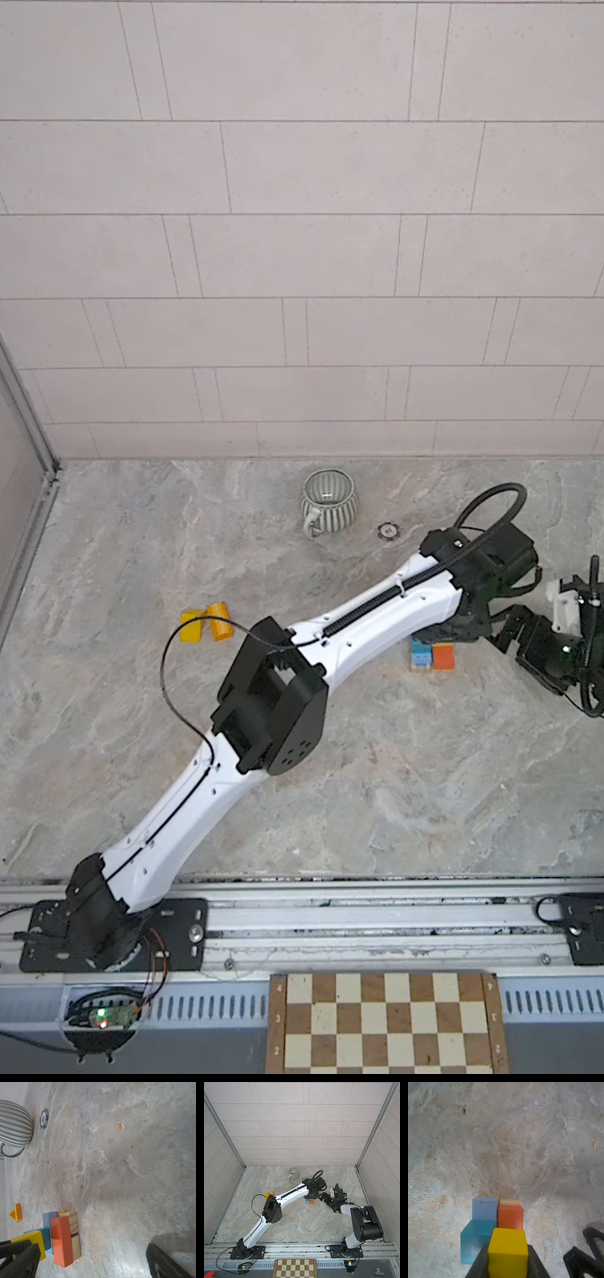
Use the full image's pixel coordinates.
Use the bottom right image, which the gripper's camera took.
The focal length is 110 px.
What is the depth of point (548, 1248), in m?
0.169
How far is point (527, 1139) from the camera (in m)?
0.148
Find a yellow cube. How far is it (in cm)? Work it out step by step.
Position in the image: (507, 1249)
Edges: (488, 1253), (528, 1253)
Span in the image = 528 - 488 = 40 px
Real span ≈ 2.8 cm
Depth = focal length * real span / span in the image = 110 * 2.8 / 40 = 7.7 cm
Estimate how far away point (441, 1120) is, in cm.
14.2
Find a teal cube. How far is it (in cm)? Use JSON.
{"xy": [476, 1239], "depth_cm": 10.3}
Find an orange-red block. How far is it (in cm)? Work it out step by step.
Position in the image: (511, 1217)
Edges: (498, 1216), (523, 1217)
Span in the image = sqrt((523 - 498)^2 + (1217 - 1216)^2) = 25 px
Real span ≈ 2.9 cm
Depth = focal length * real span / span in the image = 110 * 2.9 / 25 = 12.8 cm
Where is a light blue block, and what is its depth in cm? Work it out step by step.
Position in the image: (484, 1209)
Edges: (472, 1208), (497, 1209)
Span in the image = sqrt((497 - 472)^2 + (1209 - 1208)^2) = 25 px
Real span ≈ 3.0 cm
Depth = focal length * real span / span in the image = 110 * 3.0 / 25 = 13.2 cm
